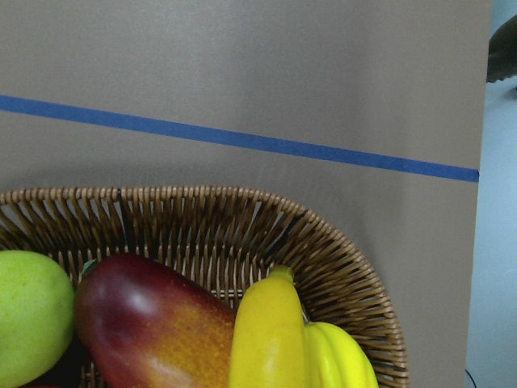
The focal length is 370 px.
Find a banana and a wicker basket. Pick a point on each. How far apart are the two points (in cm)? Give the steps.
Banana: at (268, 359), depth ~ 15.5 cm
Wicker basket: at (221, 236), depth ~ 23.7 cm
Difference in the image plane ~ 5.0 cm
Depth difference = 23.7 - 15.5 = 8.2 cm
Straight-line distance = sqrt(difference in the image plane**2 + depth difference**2) = sqrt(5.0**2 + 8.2**2) = 9.6 cm
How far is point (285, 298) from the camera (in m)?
0.18
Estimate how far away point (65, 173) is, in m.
0.24
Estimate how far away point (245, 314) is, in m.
0.18
